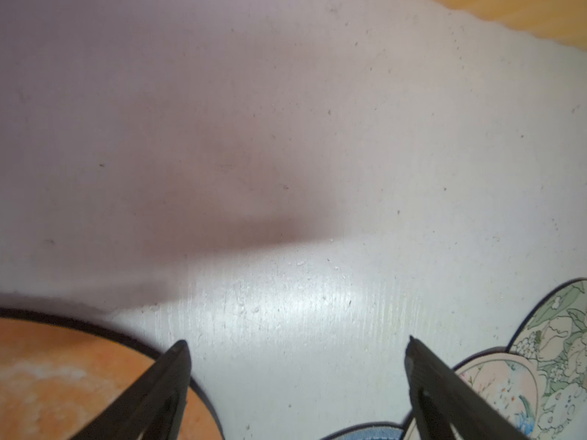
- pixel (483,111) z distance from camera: 15 cm
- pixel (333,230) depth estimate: 13 cm
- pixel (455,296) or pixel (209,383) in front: pixel (209,383)
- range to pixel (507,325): 20 cm
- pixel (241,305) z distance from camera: 12 cm
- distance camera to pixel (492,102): 15 cm
